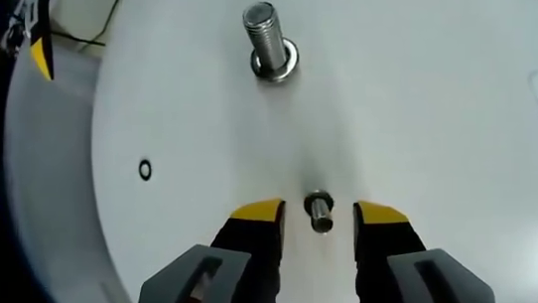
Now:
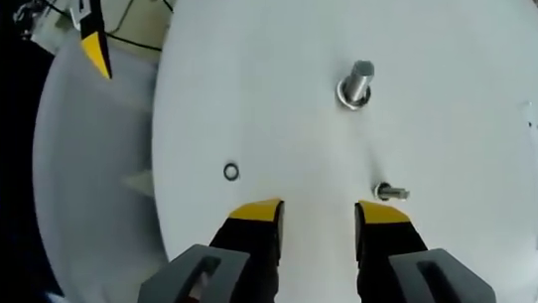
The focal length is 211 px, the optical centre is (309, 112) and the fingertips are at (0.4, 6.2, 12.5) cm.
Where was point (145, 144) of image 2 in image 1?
[88, 144]
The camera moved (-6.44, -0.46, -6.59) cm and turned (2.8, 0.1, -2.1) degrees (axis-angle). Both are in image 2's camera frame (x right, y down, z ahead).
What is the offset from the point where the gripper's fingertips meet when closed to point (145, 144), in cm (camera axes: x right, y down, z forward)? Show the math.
In image 1: (88, 144)
Lens distortion: too large to triangulate
Depth by eye ~ 21.8 cm
Right of the camera ~ -22.1 cm
Down from the camera ~ 4.4 cm
Offset = (right, down, depth) - fingertips = (-22.1, 4.4, 21.8) - (0.4, 6.2, 12.5) = (-22.5, -1.8, 9.3) cm
Between the fingers? no
